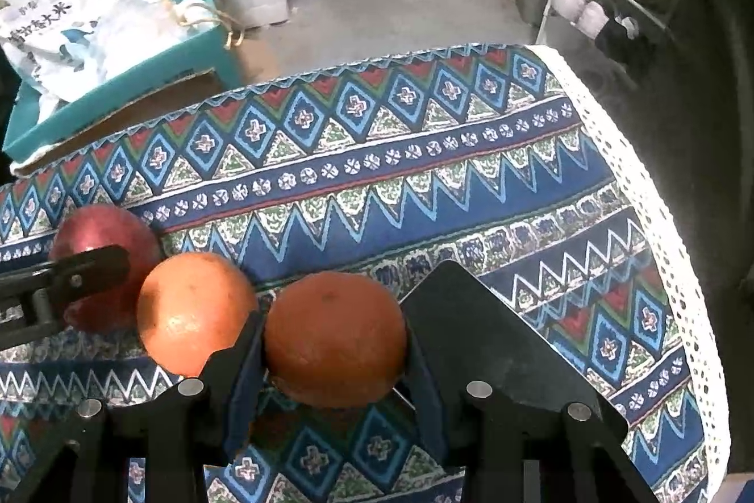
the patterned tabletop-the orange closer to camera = orange
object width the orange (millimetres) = 42
